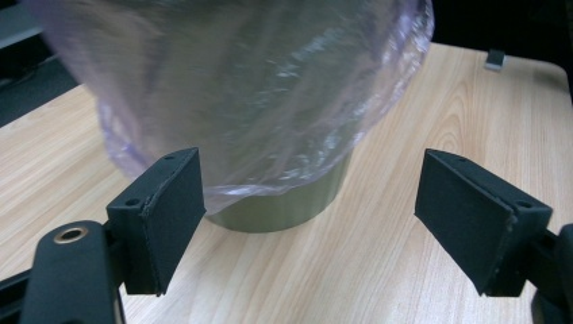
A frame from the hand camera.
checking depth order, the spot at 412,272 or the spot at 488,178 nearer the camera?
spot at 488,178
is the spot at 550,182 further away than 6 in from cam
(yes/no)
Yes
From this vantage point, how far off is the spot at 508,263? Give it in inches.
2.6
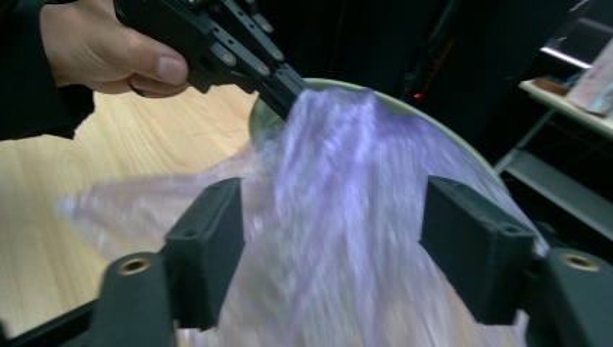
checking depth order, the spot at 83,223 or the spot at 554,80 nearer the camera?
spot at 83,223
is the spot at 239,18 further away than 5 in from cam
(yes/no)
Yes
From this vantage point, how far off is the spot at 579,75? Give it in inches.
52.9
